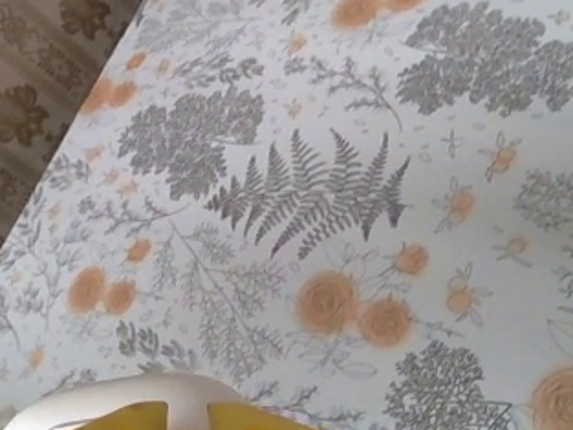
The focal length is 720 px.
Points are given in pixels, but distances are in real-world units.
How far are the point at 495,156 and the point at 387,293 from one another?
0.102 meters

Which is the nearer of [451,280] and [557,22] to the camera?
[451,280]

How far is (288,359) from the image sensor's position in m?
0.442

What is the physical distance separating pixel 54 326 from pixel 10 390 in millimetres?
61

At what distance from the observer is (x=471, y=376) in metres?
0.385

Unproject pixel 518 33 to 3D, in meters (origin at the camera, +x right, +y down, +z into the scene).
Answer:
(0.145, -0.115, 0.468)

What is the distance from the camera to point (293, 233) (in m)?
0.485

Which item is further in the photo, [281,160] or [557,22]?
[281,160]

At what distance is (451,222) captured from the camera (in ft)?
1.414

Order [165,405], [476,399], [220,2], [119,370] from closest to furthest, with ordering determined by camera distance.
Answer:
[165,405] < [476,399] < [119,370] < [220,2]

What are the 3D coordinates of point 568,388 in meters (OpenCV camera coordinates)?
(0.130, 0.080, 0.360)

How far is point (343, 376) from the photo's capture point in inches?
16.51

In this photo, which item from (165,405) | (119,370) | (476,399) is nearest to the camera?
(165,405)

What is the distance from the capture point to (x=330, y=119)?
516 mm

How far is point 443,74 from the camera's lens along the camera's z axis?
1.586 feet

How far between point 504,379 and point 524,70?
0.190 meters

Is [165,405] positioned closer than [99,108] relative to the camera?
Yes

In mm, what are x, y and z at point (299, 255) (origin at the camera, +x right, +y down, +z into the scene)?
(7, 26, 474)

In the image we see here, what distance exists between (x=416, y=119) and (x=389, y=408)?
0.606 ft

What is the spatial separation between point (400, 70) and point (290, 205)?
12.0cm

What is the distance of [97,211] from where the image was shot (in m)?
0.602

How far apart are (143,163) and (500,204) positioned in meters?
0.303

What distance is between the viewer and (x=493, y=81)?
461 mm
